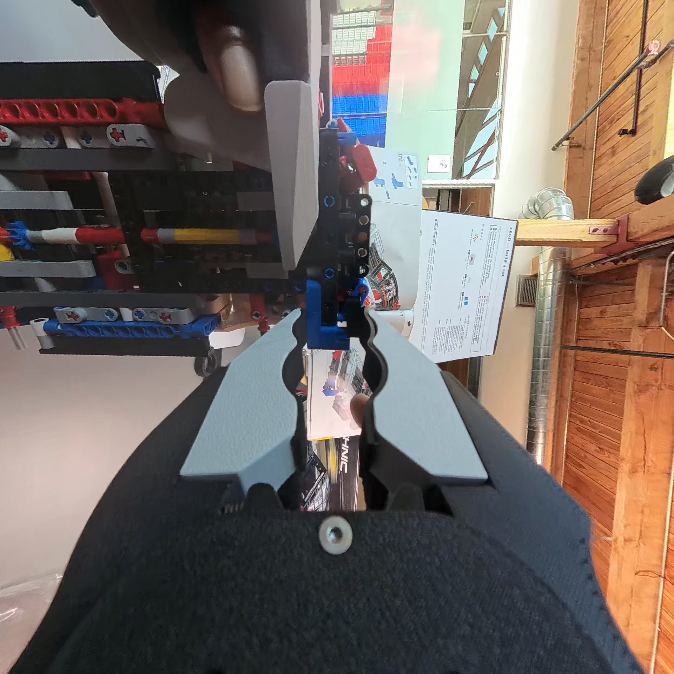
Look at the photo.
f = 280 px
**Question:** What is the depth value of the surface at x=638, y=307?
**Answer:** 2407 millimetres

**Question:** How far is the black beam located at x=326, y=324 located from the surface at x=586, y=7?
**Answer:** 6006 millimetres

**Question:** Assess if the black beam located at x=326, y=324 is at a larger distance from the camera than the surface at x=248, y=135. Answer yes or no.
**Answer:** yes

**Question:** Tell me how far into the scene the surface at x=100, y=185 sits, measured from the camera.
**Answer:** 131 millimetres

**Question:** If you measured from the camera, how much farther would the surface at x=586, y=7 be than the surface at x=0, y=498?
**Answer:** 3220 millimetres

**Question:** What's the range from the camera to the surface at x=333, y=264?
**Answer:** 133 millimetres

